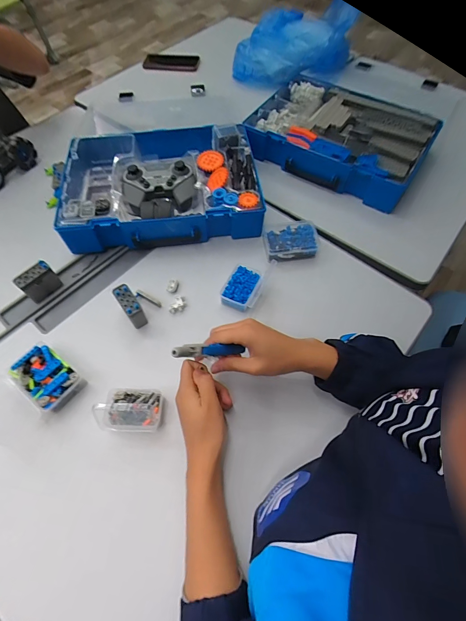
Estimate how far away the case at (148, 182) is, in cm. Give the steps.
Edge pixels: (55, 212), (262, 190)
Physical size: about 40.8 cm
Size in pixels = sqrt((262 - 55)^2 + (212 - 190)^2) = 208 px
Focal length: about 320 px
Distance from the camera = focal length * physical size / size in pixels = 320 * 40.8 / 208 = 62.8 cm
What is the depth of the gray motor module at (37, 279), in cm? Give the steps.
Edge pixels: (24, 293), (53, 271)
Physical size: about 6.1 cm
Size in pixels = sqrt((53 - 24)^2 + (293 - 271)^2) = 36 px
Distance from the camera = focal length * physical size / size in pixels = 320 * 6.1 / 36 = 54.2 cm
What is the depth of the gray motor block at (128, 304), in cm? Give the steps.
Edge pixels: (118, 286), (144, 326)
Physical size: about 7.6 cm
Size in pixels = sqrt((144 - 118)^2 + (326 - 286)^2) = 48 px
Distance from the camera = focal length * physical size / size in pixels = 320 * 7.6 / 48 = 50.7 cm
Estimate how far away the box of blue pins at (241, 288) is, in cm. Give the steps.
Edge pixels: (251, 269), (232, 307)
Physical size: about 7.2 cm
Size in pixels = sqrt((251 - 232)^2 + (307 - 269)^2) = 42 px
Distance from the camera = focal length * physical size / size in pixels = 320 * 7.2 / 42 = 54.9 cm
